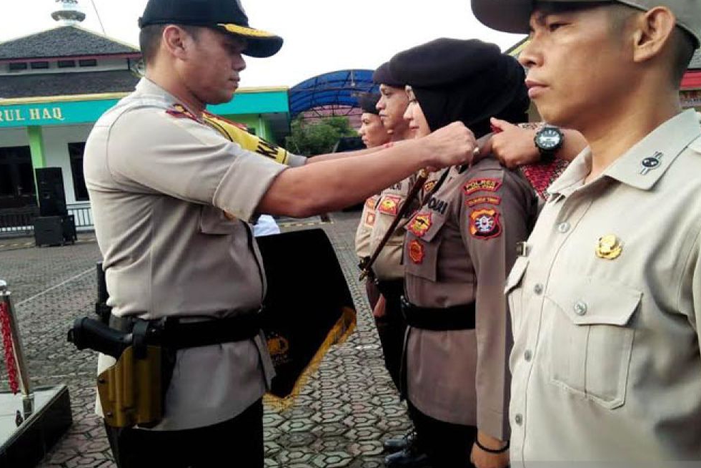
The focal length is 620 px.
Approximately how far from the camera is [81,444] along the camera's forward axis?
409 centimetres

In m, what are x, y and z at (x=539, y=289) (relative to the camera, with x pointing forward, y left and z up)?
(1.31, -0.41, -0.12)

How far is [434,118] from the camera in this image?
2197mm

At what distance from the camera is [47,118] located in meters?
19.5

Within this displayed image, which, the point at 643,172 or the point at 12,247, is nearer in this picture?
the point at 643,172

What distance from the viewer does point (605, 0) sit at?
1166 millimetres

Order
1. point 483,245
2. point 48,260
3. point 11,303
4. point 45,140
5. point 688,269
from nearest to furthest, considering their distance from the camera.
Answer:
point 688,269 < point 483,245 < point 11,303 < point 48,260 < point 45,140

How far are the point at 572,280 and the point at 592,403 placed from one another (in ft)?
0.77

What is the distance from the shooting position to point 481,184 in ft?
6.21

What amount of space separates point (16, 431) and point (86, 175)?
238 centimetres

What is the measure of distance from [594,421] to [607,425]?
0.03m

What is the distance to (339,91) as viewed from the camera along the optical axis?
26946 millimetres

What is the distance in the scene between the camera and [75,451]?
398 centimetres

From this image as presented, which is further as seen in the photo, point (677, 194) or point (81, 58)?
point (81, 58)

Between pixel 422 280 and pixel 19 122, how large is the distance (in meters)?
20.5

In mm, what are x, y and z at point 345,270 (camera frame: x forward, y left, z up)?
(10083, 77, -588)

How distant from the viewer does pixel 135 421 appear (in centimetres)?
190

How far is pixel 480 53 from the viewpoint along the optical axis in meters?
2.07

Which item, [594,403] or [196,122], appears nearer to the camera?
[594,403]

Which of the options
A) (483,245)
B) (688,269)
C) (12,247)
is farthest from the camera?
(12,247)

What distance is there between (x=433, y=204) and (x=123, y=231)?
3.29 ft

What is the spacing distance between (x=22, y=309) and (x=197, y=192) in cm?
816

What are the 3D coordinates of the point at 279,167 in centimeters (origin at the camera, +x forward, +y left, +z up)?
(183, 21, 20)
